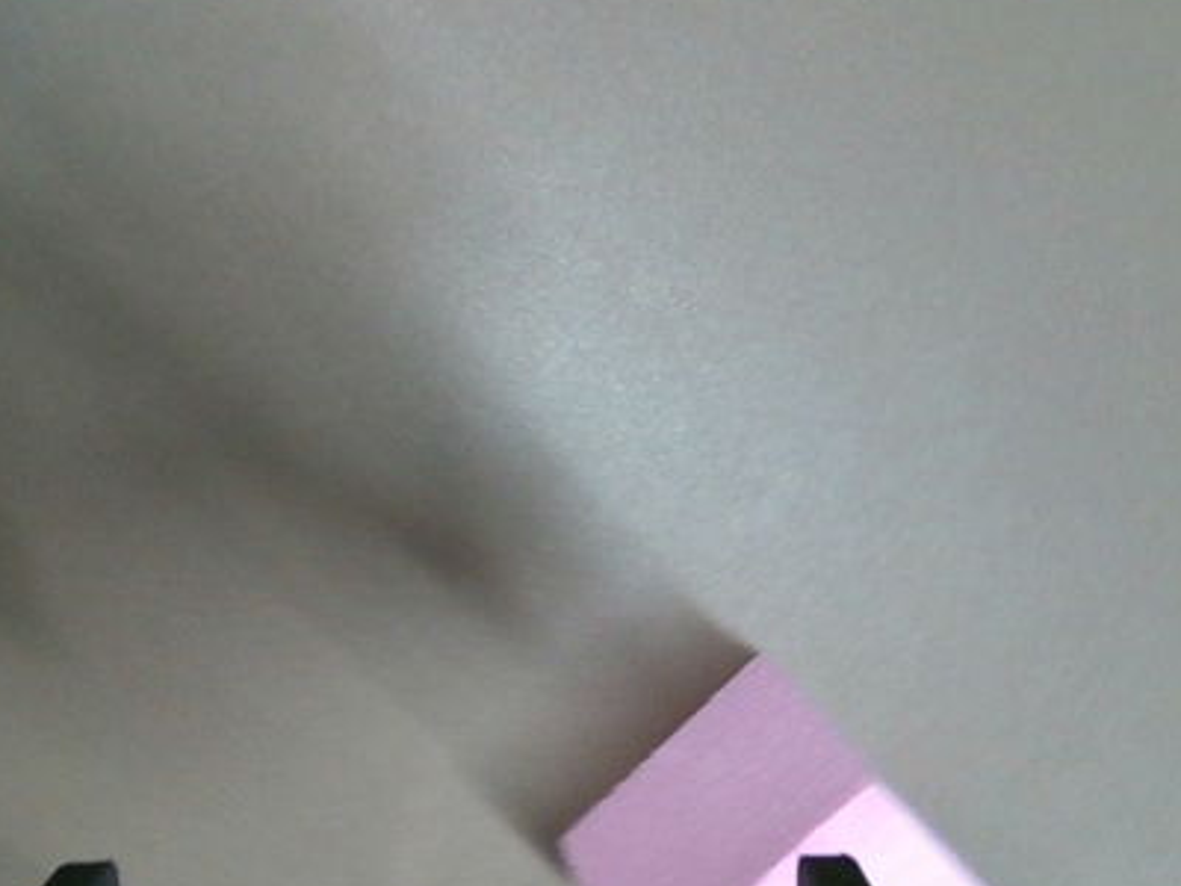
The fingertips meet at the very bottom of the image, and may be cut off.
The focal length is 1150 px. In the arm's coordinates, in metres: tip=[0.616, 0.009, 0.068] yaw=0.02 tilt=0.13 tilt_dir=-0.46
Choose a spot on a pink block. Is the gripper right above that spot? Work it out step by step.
Pink block: pixel (686, 857)
Going straight down, the gripper lands at: (441, 687)
Gap right in the picture: about 0.043 m
Gap up in the picture: about -0.021 m
Picture right, in the arm's axes = (cos(yaw), sin(yaw)) = (cos(0.02), sin(0.02)) = (1.000, 0.020)
Picture up, in the arm's axes = (-sin(yaw), cos(yaw)) = (-0.020, 1.000)
Move = gap right * picture right + gap up * picture up = 0.043 * (1.000, 0.020) + (-0.021) * (-0.020, 1.000) = (0.043, -0.020) m
Goal = tip + move = (0.616, 0.009) + (0.043, -0.020) = (0.659, -0.011) m
Distance to move = sqrt(0.043^2 + (-0.020)^2) = 0.047 m
Lined up (within 0.02 m)? 0.047 >= 0.02, so no
